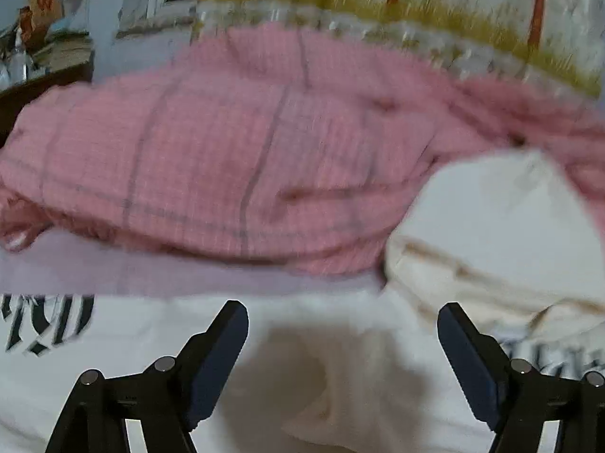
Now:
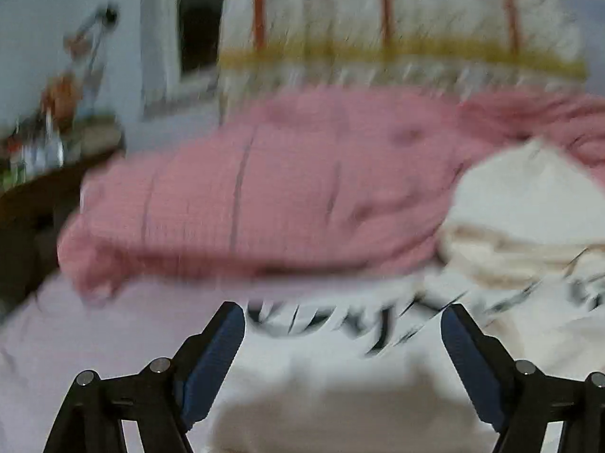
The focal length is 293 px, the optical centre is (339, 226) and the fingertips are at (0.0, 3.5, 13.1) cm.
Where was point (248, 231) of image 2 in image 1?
[146, 197]
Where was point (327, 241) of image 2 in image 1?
[240, 224]
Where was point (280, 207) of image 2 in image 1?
[188, 173]
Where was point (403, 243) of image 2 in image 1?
[340, 242]
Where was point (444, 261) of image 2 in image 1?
[386, 279]
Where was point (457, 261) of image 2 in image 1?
[400, 284]
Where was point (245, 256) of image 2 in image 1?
[139, 227]
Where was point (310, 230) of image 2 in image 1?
[220, 206]
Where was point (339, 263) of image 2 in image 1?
[251, 254]
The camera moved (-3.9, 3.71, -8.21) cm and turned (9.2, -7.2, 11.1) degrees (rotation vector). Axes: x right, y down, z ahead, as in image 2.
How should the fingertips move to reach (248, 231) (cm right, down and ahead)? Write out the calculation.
Same point in image 1: (146, 197)
Lens distortion: too large to triangulate
Estimated depth ≈ 31.5 cm
Right of the camera ≈ -10.1 cm
Down from the camera ≈ 0.5 cm
Offset = (right, down, depth) - fingertips = (-10.1, 0.5, 31.5) - (0.0, 3.5, 13.1) = (-10.1, -3.0, 18.4) cm
Is that point where the fingertips would close? no
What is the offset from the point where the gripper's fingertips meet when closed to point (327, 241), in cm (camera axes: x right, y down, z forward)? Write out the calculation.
Same point in image 1: (240, 224)
Lens distortion: small
Corrected for the turn = (240, 224) rotated by (-9.2, 7.2, -11.1) degrees = (284, 286)
Disparity in y = 286 - 241 = 45 px
Pixels from centre = 286 - 226 = 60 px
Depth = (focal length * move down - pixels from centre * move ahead) / disparity = (293 * 3.71 - 60 * (-8.21)) / 45 = (1087.03 - (-492.6)) / 45 = 1579.63 / 45 = 35.1 cm
Right of the camera = (x - centre x) * depth / focal length = (327 - 339) * 35.1 / 293 = -1.4 cm
Down from the camera = (y - centre y) * depth / focal length = (241 - 226) * 35.1 / 293 = 1.8 cm
Offset = (right, down, depth) - fingertips = (-1.4, 1.8, 35.1) - (0.0, 3.5, 13.1) = (-1.4, -1.7, 22.0) cm
Is that point where the fingertips would close? no
